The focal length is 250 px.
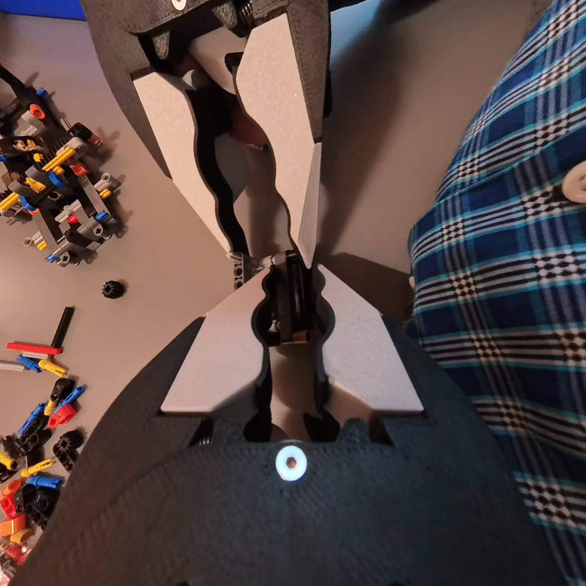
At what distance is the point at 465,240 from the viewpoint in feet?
0.26

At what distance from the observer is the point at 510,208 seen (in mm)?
72

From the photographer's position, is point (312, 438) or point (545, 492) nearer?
point (545, 492)

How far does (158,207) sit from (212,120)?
3.86 inches

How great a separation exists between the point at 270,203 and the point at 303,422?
5.72 inches

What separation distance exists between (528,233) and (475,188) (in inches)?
0.99

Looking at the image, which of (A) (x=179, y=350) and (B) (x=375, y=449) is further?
(A) (x=179, y=350)

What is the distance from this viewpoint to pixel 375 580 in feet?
0.12

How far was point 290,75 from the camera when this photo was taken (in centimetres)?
9.3

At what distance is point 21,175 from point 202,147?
8.41 inches

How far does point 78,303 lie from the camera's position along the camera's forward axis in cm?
18.9

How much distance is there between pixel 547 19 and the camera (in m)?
0.09

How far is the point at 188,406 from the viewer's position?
64 mm

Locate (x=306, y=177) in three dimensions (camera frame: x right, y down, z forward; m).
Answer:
(0.006, -0.052, 0.111)

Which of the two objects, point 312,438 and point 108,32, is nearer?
point 108,32

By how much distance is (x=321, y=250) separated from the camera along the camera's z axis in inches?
6.39

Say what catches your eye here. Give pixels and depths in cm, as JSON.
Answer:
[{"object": "part-built model", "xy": [47, 190], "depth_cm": 18.1}, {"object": "grey table", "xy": [158, 317], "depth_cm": 17.6}, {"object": "black gear", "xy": [111, 288], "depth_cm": 17.6}, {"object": "black link", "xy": [293, 301], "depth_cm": 14.0}]

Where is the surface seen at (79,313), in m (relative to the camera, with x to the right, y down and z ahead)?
(-0.163, 0.015, 0.188)
